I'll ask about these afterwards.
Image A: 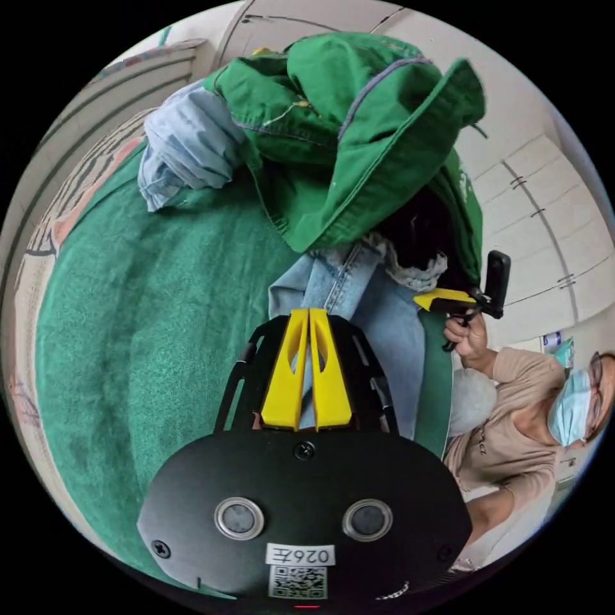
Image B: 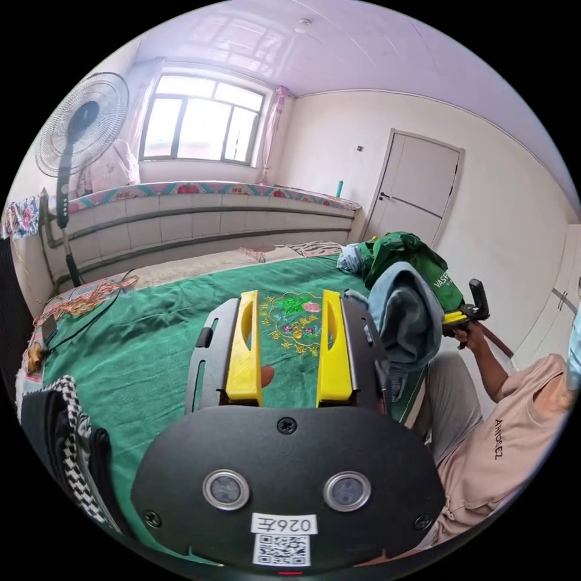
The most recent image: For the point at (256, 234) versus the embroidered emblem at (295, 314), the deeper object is the point at (256, 234).
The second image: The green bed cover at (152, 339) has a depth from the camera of 19 inches.
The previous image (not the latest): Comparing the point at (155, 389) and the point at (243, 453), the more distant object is the point at (155, 389).
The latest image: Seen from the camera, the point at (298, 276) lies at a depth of 41 inches.
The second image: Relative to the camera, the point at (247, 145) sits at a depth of 135 inches.
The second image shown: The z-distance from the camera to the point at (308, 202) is 91 inches.
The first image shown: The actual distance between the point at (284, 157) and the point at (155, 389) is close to 16 inches.
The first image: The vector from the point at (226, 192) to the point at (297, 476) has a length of 16 inches.
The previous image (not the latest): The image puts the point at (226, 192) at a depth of 11 inches.
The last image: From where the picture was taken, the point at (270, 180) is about 172 inches away.
